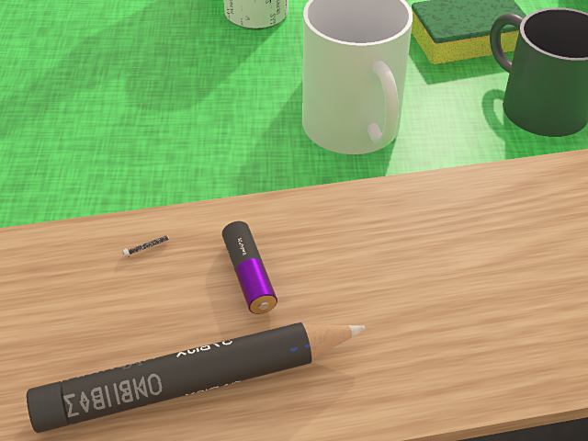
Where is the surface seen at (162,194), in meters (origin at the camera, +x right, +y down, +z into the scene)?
(-0.108, -0.021, 0.688)

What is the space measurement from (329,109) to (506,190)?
0.861ft

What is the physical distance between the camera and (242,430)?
358 millimetres

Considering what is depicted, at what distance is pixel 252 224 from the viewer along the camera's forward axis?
44.1 cm

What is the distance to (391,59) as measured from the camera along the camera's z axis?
0.66m

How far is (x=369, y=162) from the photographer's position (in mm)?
715

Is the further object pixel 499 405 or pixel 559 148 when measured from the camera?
pixel 559 148

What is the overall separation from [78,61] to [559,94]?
1.473ft

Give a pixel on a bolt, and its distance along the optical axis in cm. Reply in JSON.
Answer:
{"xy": [144, 246], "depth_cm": 42.6}

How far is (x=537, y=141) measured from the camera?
73.4 cm

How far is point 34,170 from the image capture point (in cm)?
70.8

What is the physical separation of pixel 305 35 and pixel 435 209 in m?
0.27

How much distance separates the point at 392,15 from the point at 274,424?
43.9 cm

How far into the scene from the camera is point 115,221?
0.44 metres

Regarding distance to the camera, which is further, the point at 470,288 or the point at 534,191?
the point at 534,191

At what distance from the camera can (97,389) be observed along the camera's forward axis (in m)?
0.35

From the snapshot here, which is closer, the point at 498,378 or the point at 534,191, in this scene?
the point at 498,378

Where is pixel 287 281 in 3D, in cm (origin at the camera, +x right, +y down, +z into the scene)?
(-0.3, 3.0, 41.4)
